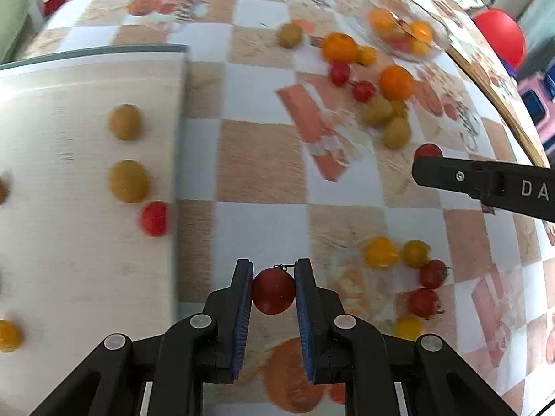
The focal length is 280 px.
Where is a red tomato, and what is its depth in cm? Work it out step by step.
Pixel: (154, 218)
Edges: (153, 201), (153, 237)
Span in the image = 237 − 201 = 36 px
Physical span ≈ 2.1 cm
Depth = focal length × physical span ÷ span in the image = 280 × 2.1 ÷ 36 = 16.3 cm
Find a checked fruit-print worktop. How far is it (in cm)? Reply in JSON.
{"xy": [262, 161], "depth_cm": 20.0}
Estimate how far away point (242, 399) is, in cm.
13.8
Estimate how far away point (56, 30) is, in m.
0.210
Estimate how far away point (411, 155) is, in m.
0.232
